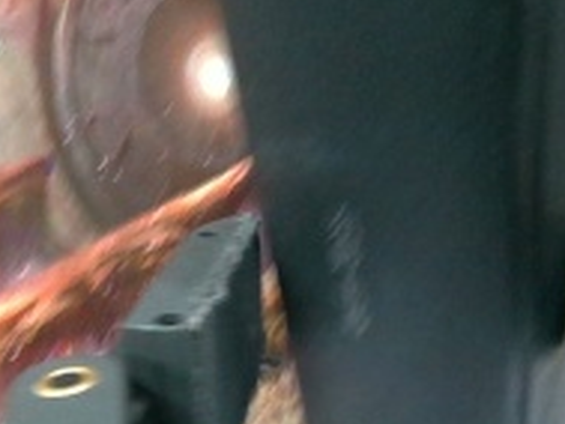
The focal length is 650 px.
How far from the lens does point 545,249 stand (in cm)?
8.1

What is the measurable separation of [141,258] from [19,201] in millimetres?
35

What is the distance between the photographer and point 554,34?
70mm

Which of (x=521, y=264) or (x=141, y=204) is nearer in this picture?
(x=521, y=264)

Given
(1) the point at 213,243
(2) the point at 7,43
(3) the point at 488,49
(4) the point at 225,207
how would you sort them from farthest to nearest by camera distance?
1. (4) the point at 225,207
2. (2) the point at 7,43
3. (1) the point at 213,243
4. (3) the point at 488,49

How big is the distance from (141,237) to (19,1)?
0.061 meters

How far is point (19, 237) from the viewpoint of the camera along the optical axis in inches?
6.06

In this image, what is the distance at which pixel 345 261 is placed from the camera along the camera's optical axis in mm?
91

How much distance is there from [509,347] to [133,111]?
119 mm

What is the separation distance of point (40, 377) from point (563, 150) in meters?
0.068

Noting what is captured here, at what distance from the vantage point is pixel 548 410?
0.097 m

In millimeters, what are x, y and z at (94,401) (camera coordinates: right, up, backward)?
(-19, -20, -69)

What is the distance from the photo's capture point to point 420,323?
0.087 metres

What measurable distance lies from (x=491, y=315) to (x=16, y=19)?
12.1 centimetres

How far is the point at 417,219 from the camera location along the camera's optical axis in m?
0.081

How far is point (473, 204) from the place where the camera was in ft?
0.250

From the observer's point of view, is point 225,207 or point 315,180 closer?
point 315,180

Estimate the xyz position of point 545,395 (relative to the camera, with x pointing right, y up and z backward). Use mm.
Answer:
(39, -27, -91)

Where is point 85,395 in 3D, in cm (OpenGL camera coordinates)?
(-2.0, -1.9, -7.0)

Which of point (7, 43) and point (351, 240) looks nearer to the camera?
point (351, 240)

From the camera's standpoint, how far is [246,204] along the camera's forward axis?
0.197m

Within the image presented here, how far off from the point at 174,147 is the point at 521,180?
12.0 cm

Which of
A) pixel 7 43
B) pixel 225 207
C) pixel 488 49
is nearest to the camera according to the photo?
pixel 488 49
